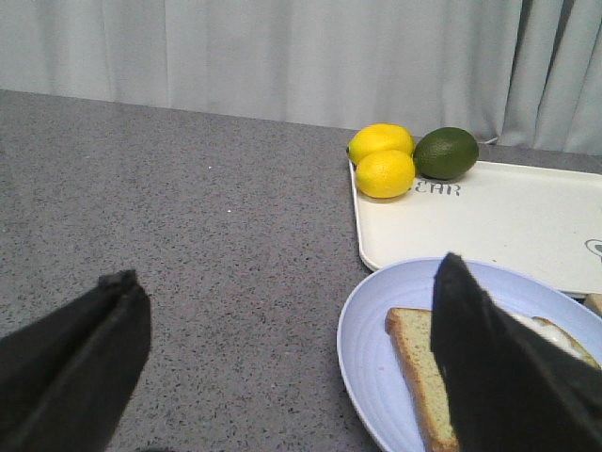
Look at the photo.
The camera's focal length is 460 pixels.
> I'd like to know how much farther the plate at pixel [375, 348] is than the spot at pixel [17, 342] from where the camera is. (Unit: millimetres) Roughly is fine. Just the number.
282
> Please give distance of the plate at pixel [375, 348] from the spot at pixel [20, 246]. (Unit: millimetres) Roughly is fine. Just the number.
325
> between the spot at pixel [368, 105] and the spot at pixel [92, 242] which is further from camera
spot at pixel [368, 105]
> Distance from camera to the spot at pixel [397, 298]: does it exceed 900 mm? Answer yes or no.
no
